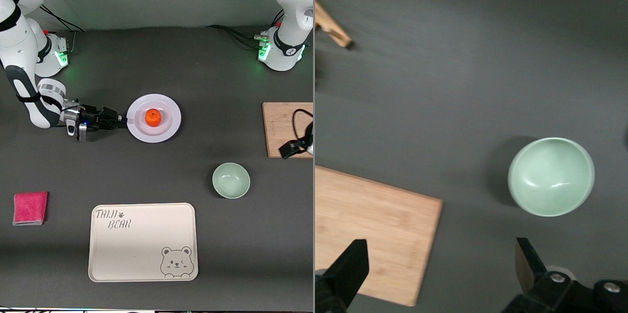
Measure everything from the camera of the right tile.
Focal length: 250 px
**Give your best guess for how wide the green bowl located at (551, 176) is. Give it in cm. Return JSON.**
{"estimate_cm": 13.9}

**Find the depth of the cutting board located at (346, 225). Give it in cm. Return JSON.**
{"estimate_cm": 48.9}

